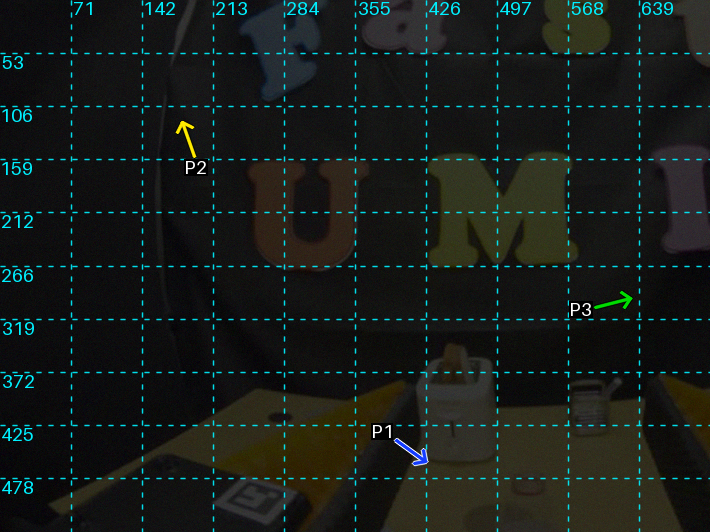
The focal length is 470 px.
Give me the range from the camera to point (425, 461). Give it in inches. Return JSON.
{"answer_in": 29.8}
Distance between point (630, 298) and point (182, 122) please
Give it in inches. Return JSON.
{"answer_in": 51.4}
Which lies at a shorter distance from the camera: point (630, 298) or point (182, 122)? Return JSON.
{"answer": "point (630, 298)"}
